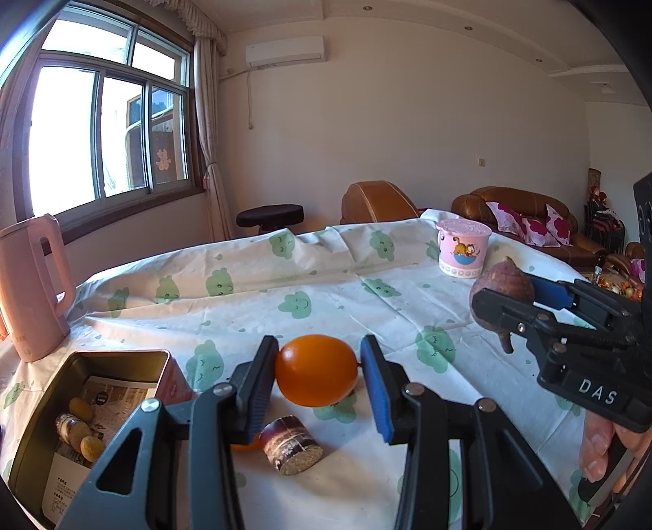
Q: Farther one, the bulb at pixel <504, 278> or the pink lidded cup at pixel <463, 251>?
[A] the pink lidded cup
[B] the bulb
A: A
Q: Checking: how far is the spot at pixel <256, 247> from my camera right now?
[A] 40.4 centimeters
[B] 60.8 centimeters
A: A
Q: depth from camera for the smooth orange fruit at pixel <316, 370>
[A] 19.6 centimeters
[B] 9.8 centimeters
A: B
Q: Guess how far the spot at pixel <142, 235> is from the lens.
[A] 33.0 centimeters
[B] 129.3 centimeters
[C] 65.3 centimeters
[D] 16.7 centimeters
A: B
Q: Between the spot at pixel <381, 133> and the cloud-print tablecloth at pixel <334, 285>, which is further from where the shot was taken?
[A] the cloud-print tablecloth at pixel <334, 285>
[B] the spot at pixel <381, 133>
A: B
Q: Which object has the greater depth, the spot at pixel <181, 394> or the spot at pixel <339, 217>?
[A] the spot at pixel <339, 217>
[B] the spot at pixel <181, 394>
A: A
